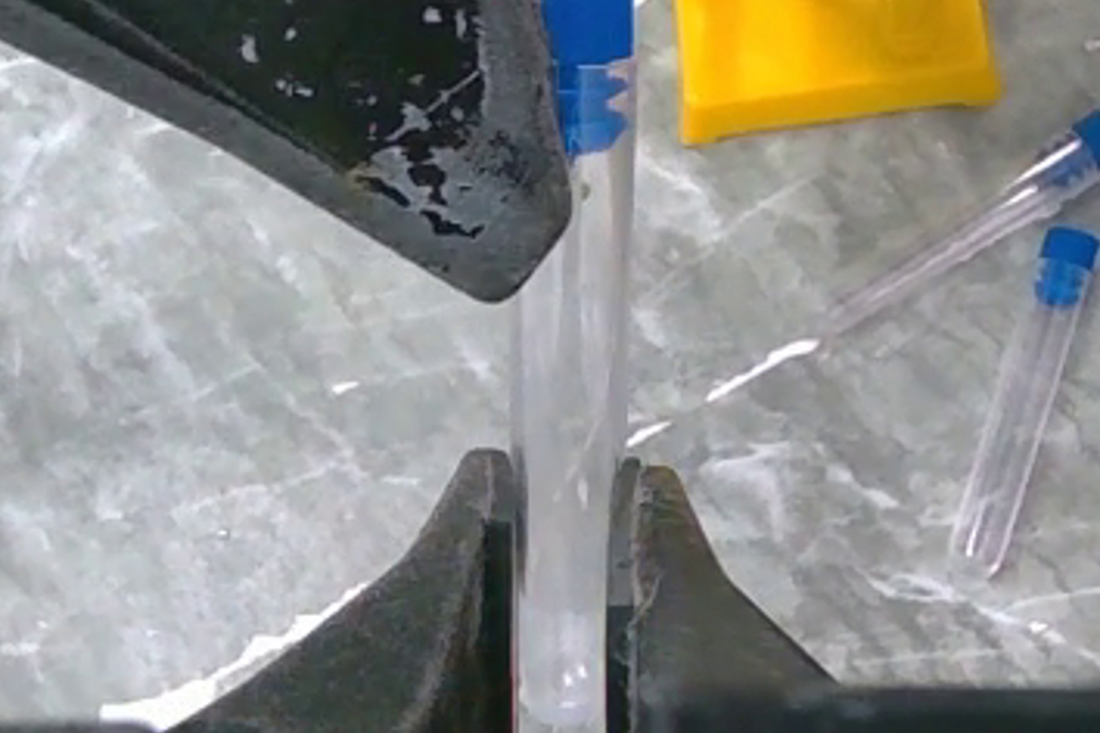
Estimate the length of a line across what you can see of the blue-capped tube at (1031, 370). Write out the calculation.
Physical size ≈ 8.3 cm
Edges: (972, 571), (1072, 232)
Apparent size = √((1072 − 972)² + (571 − 232)²) = 353 px
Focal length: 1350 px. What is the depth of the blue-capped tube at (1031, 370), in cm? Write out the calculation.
Depth = focal length × physical size ÷ apparent size = 1350 × 8.3 ÷ 353 = 31.7 cm
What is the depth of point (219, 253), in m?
0.360
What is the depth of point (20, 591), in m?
0.355
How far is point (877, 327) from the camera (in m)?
0.328
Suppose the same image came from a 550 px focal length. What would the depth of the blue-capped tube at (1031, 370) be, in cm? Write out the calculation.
Depth = focal length × physical size ÷ apparent size = 550 × 8.3 ÷ 353 = 12.9 cm
